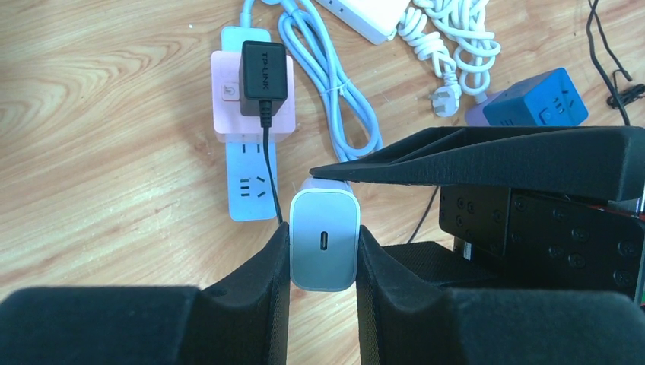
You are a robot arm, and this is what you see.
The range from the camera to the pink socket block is 0.24 metres.
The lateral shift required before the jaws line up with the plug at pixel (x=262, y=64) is 0.04 metres left.
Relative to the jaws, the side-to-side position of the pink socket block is 0.07 metres left.
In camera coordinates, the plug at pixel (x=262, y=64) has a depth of 0.19 metres.
